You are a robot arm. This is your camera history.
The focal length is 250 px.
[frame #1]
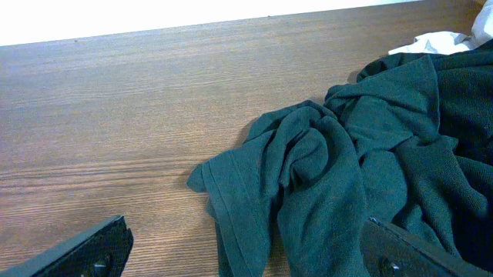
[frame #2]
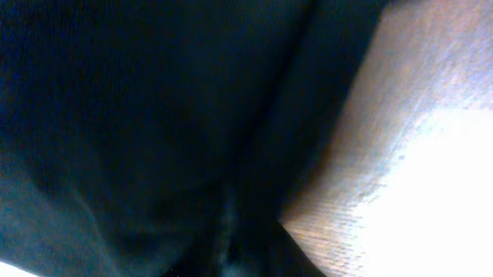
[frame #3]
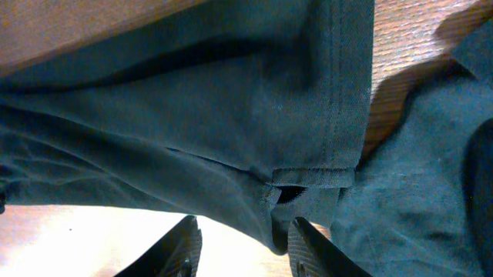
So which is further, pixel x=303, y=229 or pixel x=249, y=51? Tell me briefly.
That's pixel x=249, y=51.
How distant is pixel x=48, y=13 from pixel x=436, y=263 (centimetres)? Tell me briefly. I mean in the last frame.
roughly 31.8 centimetres
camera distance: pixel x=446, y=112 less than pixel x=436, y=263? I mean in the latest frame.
Yes
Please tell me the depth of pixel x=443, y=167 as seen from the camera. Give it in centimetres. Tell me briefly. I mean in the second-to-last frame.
Roughly 6.8 centimetres.
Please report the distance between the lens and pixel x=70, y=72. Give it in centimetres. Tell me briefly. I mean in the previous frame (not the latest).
It's 10.1 centimetres away.
